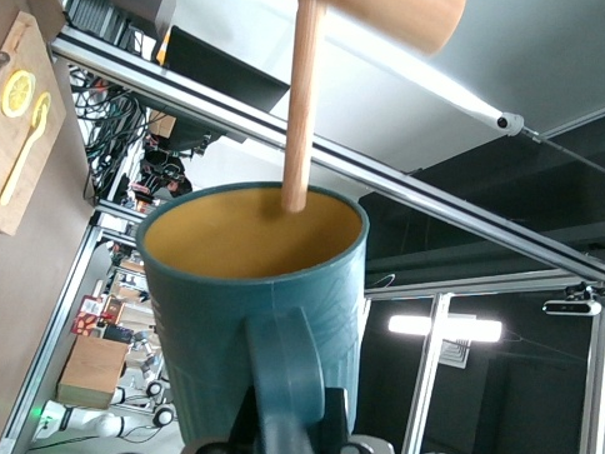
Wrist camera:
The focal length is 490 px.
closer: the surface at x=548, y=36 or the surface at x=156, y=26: The surface at x=156, y=26.
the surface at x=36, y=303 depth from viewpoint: 140.9 cm.
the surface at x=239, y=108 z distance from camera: 79.4 cm.
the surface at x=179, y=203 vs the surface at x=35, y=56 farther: The surface at x=35, y=56.
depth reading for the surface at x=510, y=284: 132.7 cm.
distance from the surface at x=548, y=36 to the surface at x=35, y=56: 345.8 cm.
